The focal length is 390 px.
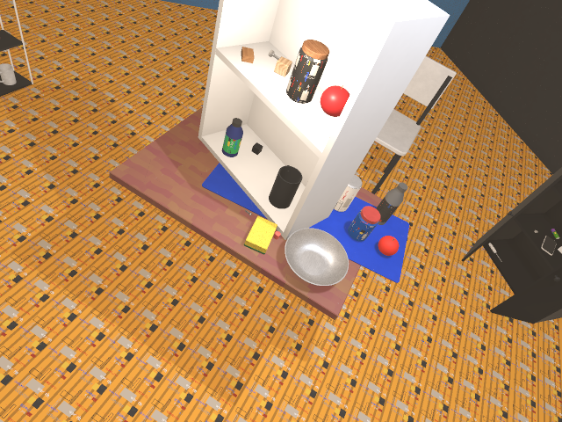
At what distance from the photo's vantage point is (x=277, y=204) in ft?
3.849

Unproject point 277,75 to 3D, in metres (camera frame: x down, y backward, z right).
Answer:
(-0.372, -1.058, -0.008)

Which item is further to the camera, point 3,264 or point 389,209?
point 3,264

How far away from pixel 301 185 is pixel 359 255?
29.4cm

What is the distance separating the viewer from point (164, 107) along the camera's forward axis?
2654 mm

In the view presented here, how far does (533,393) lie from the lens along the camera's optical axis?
2.042 meters

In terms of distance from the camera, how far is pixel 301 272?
1.076 meters

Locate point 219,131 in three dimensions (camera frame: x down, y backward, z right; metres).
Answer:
(-0.274, -1.330, -0.213)

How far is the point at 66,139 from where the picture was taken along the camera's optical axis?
2.236 meters

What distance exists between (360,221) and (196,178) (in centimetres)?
52.0

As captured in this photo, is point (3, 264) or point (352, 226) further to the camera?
point (3, 264)

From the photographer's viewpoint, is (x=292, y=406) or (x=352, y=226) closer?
(x=352, y=226)

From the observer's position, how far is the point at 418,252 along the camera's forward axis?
2.460 metres

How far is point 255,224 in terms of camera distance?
3.631 feet

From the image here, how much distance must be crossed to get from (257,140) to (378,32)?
23.06 inches

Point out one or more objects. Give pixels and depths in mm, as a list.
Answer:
- jar (307, 71): 927 mm
- mug (284, 188): 1120 mm
- bottle (391, 202): 1211 mm

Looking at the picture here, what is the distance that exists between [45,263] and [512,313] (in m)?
2.530

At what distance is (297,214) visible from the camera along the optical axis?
1.050 meters
